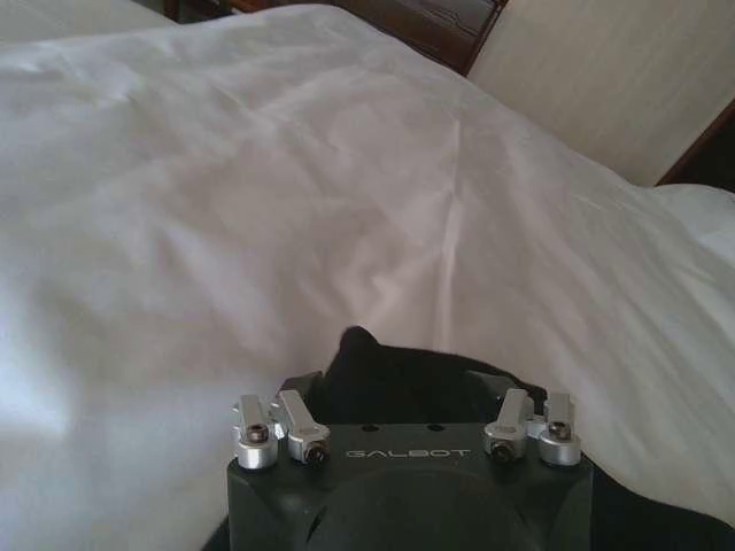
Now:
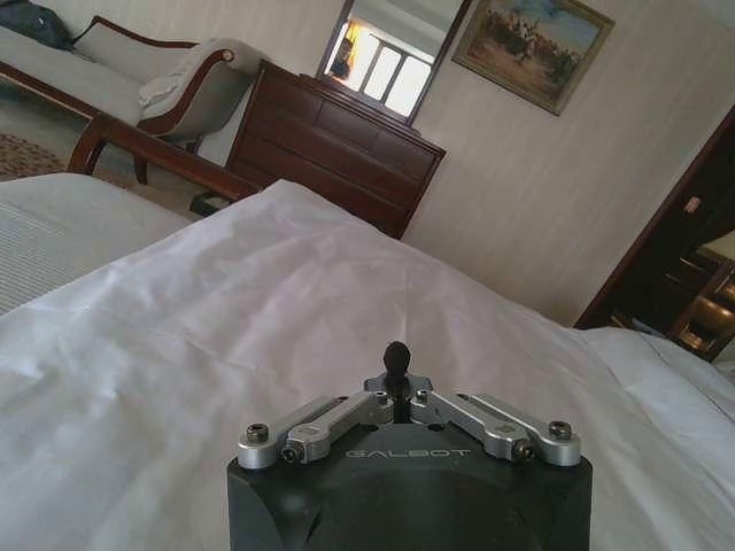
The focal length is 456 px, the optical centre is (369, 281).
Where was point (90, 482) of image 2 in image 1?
[94, 151]
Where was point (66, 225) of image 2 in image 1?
[87, 28]
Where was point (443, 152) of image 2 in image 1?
[505, 1]
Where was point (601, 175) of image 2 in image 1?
[693, 30]
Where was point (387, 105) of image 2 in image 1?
out of view
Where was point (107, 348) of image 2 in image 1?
[119, 70]
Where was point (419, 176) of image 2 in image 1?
[476, 30]
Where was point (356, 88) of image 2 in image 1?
out of view
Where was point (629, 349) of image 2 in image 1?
[706, 202]
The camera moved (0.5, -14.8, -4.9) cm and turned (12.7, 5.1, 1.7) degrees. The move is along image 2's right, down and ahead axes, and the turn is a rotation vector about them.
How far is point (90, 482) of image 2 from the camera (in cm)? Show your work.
Match in image 1: (94, 151)
Lens distortion: small
With the camera's turn undone = (94, 151) rotated by (-12.7, -5.1, -1.7) degrees = (44, 260)
Shift in y = 260 − 482 = -222 px
Pixels from centre = 260 − 281 = -21 px
Depth = (focal length × move down − pixels from centre × move ahead) / shift = (456 × (-14.8) − (-21) × (-4.9)) / (-222) = (-6748.8 − 102.9) / (-222) = -6851.7 / (-222) = 30.9 cm
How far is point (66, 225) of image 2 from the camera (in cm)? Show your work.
Match in image 1: (87, 28)
Lens distortion: small
With the camera's turn undone = (87, 28) rotated by (-12.7, -5.1, -1.7) degrees = (51, 145)
Shift in y = 145 − 225 = -80 px
Pixels from centre = 145 − 281 = -136 px
Depth = (focal length × move down − pixels from centre × move ahead) / shift = (456 × (-14.8) − (-136) × (-4.9)) / (-80) = (-6748.8 − 666.4) / (-80) = -7415.2 / (-80) = 92.7 cm
